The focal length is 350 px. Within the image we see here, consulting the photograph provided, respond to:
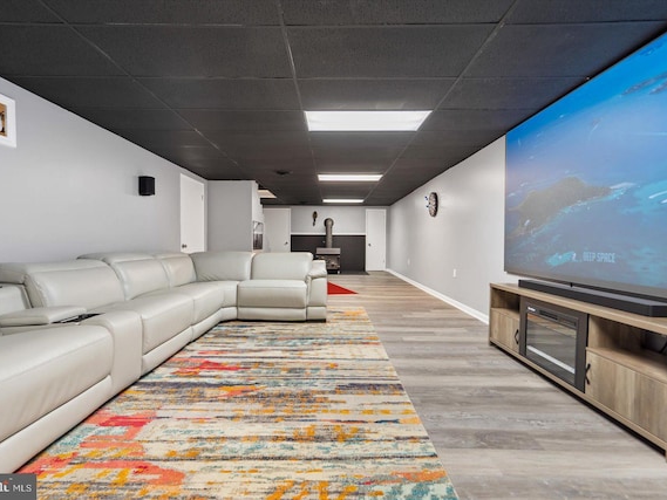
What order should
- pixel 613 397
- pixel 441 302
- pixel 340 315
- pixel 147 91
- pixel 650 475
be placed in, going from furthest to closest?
1. pixel 441 302
2. pixel 340 315
3. pixel 147 91
4. pixel 613 397
5. pixel 650 475

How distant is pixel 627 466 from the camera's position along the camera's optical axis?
164 centimetres

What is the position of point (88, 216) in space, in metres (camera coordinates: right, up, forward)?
(-2.59, 0.36, 3.64)

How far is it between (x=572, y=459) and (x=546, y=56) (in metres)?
2.40

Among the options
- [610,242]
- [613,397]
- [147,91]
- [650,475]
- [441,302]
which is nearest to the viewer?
[650,475]

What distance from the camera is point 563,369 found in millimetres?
2393

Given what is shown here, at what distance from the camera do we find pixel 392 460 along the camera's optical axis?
1.64 metres

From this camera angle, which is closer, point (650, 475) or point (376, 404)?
point (650, 475)

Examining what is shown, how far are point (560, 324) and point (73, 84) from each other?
4.12m

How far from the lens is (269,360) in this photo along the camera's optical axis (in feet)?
9.74

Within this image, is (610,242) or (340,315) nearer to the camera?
(610,242)

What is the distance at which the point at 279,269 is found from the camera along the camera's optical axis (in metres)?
4.82

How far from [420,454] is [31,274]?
2773 millimetres

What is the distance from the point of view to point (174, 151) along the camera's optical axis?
4.93 meters

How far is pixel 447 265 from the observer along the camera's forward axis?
5.99 meters

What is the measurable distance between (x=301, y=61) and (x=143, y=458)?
2498mm

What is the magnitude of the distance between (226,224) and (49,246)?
170 inches

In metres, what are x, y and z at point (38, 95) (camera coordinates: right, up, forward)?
(-2.56, 1.34, 2.99)

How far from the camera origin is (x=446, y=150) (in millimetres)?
4686

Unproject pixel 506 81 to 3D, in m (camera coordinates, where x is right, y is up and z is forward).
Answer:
(1.33, 1.29, 2.67)

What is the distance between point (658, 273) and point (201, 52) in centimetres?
309

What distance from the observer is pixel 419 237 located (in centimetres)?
799

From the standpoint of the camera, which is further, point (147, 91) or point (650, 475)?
point (147, 91)
